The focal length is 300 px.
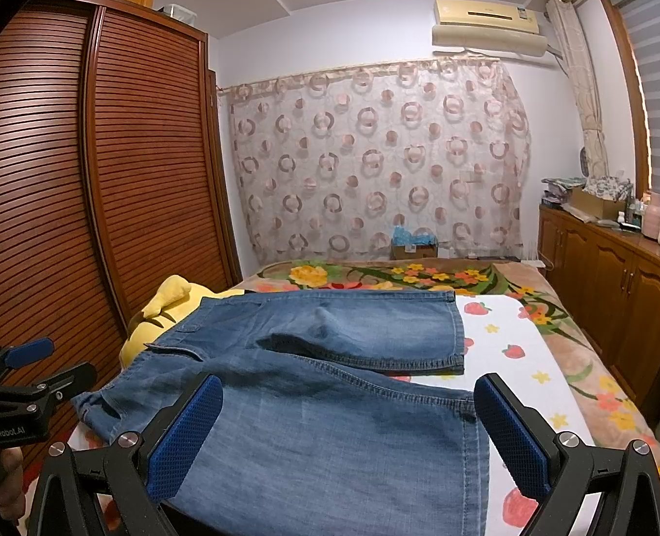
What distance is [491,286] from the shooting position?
1.137 metres

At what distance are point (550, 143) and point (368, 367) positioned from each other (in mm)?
2308

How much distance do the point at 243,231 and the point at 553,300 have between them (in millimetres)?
2253

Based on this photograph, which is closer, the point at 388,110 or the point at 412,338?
the point at 412,338

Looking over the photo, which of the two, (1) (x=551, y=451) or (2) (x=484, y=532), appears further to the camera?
(2) (x=484, y=532)

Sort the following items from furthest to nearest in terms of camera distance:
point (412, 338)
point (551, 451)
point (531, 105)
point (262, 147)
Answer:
1. point (262, 147)
2. point (531, 105)
3. point (412, 338)
4. point (551, 451)

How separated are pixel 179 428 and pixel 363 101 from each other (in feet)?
7.518

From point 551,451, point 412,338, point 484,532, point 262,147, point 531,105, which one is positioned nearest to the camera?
point 551,451

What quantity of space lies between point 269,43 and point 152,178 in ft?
5.781

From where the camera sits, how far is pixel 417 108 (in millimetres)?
1896

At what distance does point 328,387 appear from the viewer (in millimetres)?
290

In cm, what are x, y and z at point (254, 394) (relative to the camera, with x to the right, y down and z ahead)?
(-8.0, 13.0, 29.2)

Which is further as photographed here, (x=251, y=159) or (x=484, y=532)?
(x=251, y=159)

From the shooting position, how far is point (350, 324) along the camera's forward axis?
41.4cm

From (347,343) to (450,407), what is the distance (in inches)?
5.65

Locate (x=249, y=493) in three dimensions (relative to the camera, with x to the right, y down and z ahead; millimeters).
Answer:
(-64, 168, 180)

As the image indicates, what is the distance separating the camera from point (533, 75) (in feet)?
5.044

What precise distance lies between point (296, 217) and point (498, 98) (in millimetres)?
1780

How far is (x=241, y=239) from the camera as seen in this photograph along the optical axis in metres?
2.512

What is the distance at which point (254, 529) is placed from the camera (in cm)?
14.8

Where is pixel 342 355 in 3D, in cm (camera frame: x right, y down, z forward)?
(1.4, 9.9, 33.8)

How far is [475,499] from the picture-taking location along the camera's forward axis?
0.155 meters

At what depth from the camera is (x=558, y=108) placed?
1555mm
